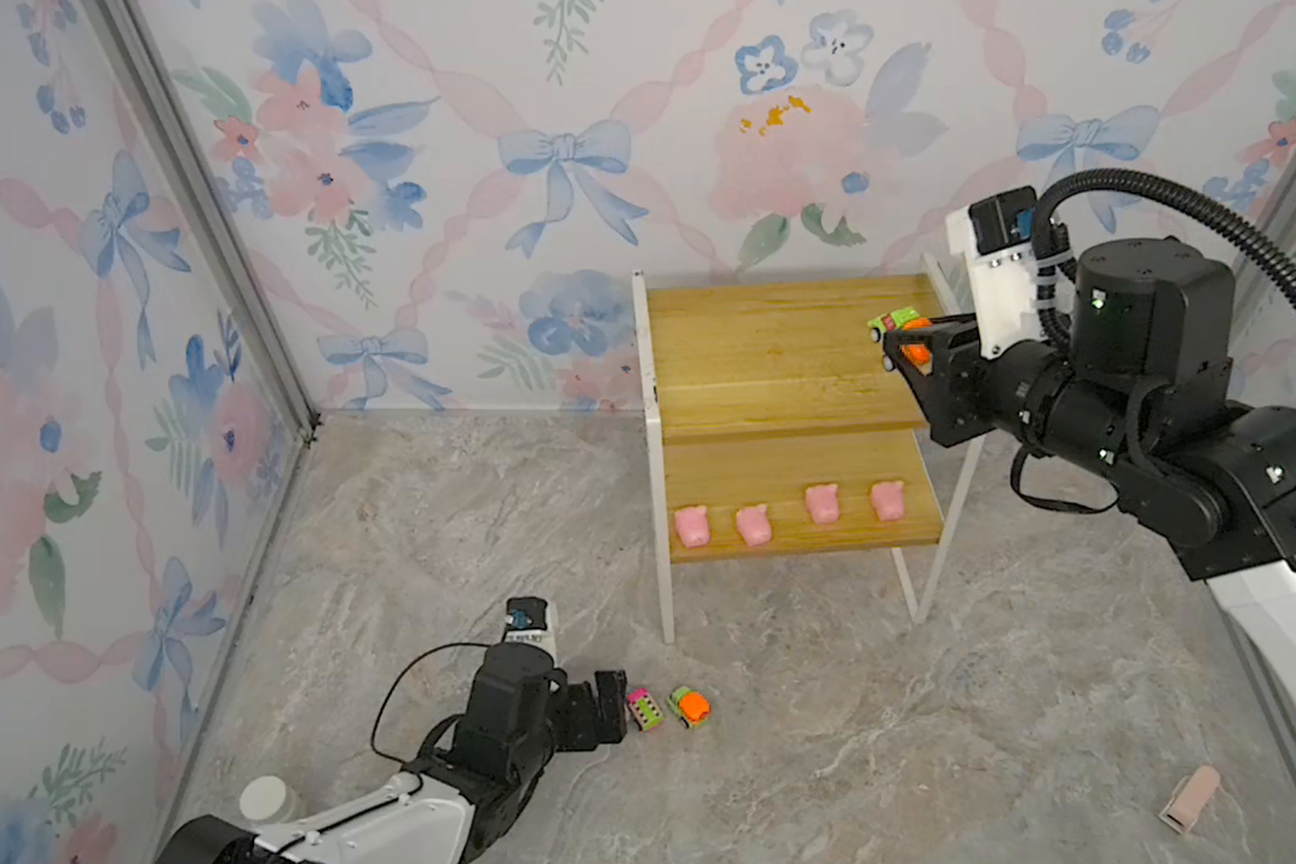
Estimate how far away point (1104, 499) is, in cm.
113.5
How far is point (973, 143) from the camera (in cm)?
96.9
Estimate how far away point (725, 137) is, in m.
0.962
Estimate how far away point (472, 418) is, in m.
1.230
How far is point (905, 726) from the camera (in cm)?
94.8
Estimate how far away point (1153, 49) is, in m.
0.888
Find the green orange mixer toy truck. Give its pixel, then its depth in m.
(692, 707), 0.933 m
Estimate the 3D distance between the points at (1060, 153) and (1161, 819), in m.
0.693
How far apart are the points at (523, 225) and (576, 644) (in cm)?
48.4
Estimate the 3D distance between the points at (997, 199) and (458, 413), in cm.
88.7
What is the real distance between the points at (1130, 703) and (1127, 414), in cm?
60.5
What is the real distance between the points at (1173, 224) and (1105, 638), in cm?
48.0
